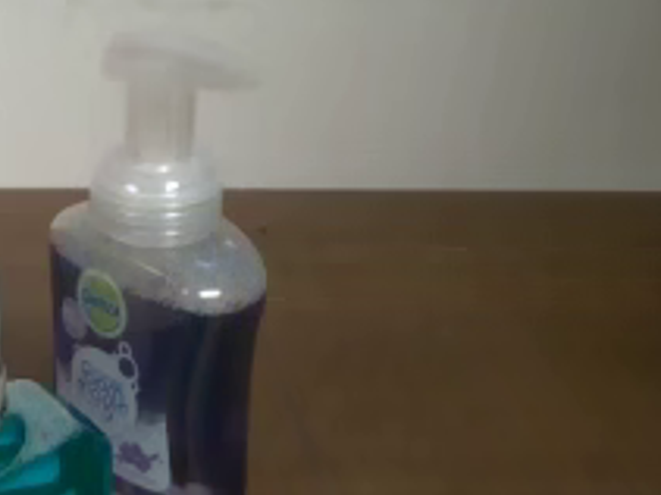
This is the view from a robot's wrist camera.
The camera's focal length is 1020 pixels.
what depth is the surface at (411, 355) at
0.476 m

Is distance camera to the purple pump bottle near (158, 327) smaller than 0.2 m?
No

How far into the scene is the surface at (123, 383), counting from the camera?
0.330 m

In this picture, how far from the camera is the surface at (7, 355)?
0.430 m

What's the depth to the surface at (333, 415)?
0.428 m

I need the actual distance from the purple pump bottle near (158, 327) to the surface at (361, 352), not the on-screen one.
0.171 m

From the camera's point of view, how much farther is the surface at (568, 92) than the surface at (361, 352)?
0.183 m

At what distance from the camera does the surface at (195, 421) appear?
0.332 m

